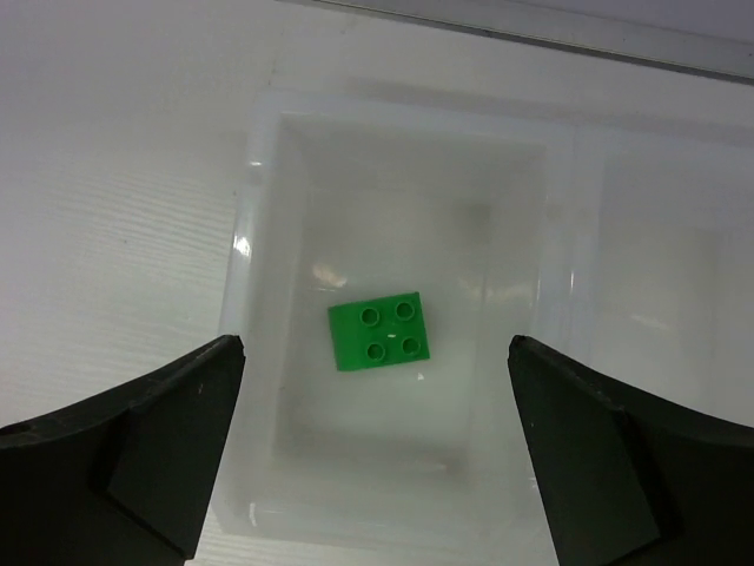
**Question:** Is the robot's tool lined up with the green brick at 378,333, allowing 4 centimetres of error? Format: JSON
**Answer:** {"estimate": false}

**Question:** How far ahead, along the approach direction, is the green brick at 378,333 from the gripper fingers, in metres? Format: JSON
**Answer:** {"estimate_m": 0.042}

